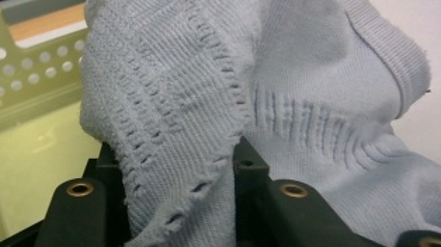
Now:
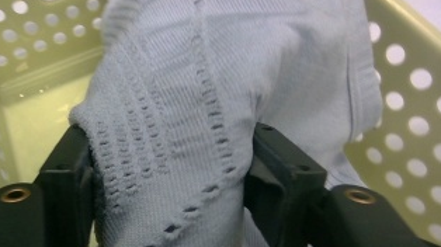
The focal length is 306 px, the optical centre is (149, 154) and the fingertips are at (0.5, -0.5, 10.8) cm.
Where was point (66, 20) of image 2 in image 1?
[40, 63]
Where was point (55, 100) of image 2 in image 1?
[29, 132]
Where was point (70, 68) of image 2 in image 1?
[43, 103]
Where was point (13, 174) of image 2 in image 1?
out of view
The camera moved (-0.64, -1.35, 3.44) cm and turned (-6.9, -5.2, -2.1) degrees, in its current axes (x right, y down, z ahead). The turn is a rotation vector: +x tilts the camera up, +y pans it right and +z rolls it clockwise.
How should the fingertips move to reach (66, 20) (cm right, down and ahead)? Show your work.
Match in image 1: (40, 63)
Lens distortion: small
Corrected for the turn = (40, 63) rotated by (6.9, 5.2, 2.1) degrees = (70, 21)
Shift in x = 70 − 66 = 4 px, too small to triangulate
Depth ≈ 21.1 cm
Right of the camera = (x − centre x) × depth ÷ focal length = (66 − 149) × 21.1 ÷ 306 = -5.7 cm
Down from the camera = (y − centre y) × depth ÷ focal length = (20 − 154) × 21.1 ÷ 306 = -9.2 cm
Offset = (right, down, depth) − fingertips = (-5.7, -9.2, 21.1) − (0.5, -0.5, 10.8) = (-6.2, -8.7, 10.3) cm
Would the fingertips close on that exact spot? no
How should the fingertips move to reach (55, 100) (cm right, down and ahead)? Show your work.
Match in image 1: (29, 132)
Lens distortion: small
Corrected for the turn = (29, 132) rotated by (6.9, 5.2, 2.1) degrees = (60, 92)
Shift in y = 92 − 100 = -8 px, too small to triangulate
Depth ≈ 22.4 cm
Right of the camera = (x − centre x) × depth ÷ focal length = (55 − 149) × 22.4 ÷ 306 = -6.9 cm
Down from the camera = (y − centre y) × depth ÷ focal length = (100 − 154) × 22.4 ÷ 306 = -4.0 cm
Offset = (right, down, depth) − fingertips = (-6.9, -4.0, 22.4) − (0.5, -0.5, 10.8) = (-7.4, -3.5, 11.6) cm
Would the fingertips close on that exact spot? no
